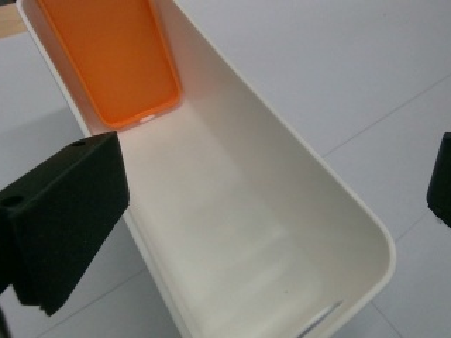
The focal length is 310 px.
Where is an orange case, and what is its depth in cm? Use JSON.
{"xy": [107, 30], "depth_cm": 23.5}
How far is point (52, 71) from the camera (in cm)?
17.1
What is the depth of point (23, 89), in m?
0.28
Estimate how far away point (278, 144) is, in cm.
18.3
